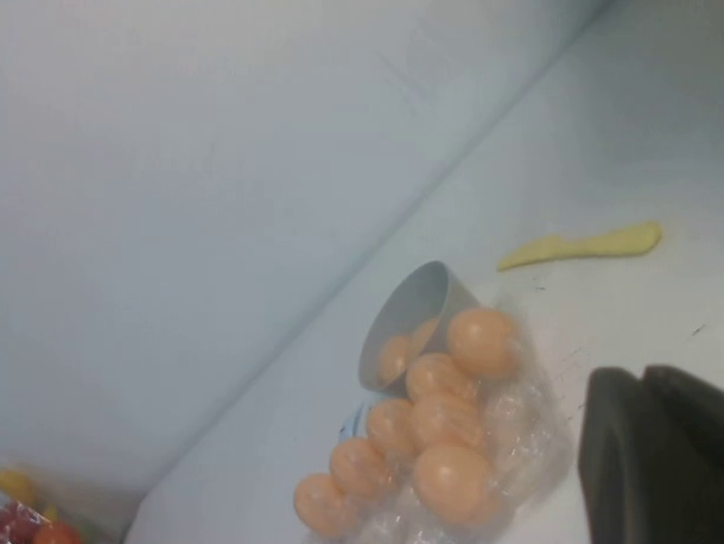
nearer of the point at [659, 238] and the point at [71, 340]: point at [659, 238]
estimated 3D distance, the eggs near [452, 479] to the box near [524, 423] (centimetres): 6.5
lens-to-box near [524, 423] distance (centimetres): 43.5
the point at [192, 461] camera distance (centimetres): 111.7
